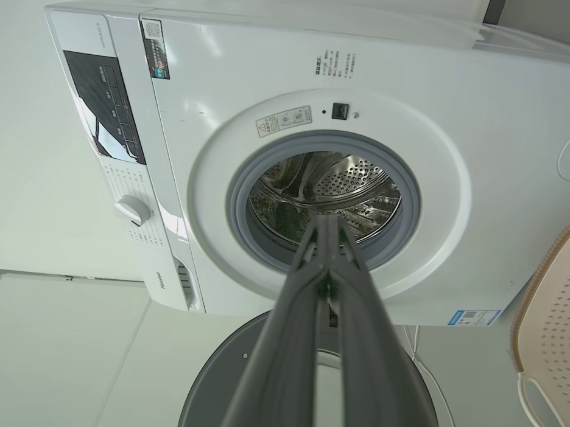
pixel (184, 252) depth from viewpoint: 59.6 cm
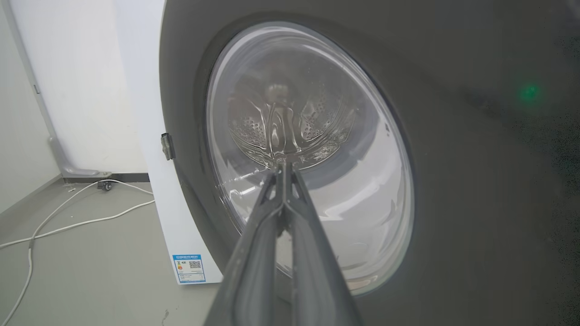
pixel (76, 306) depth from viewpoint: 55.4 cm
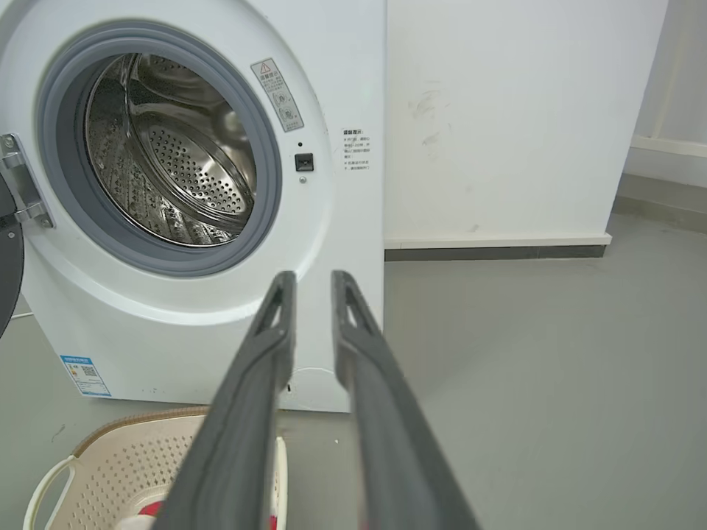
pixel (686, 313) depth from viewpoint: 92.4 cm
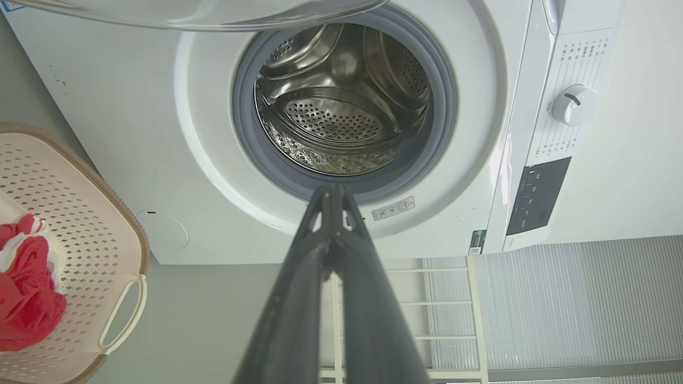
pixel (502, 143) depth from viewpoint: 44.6 cm
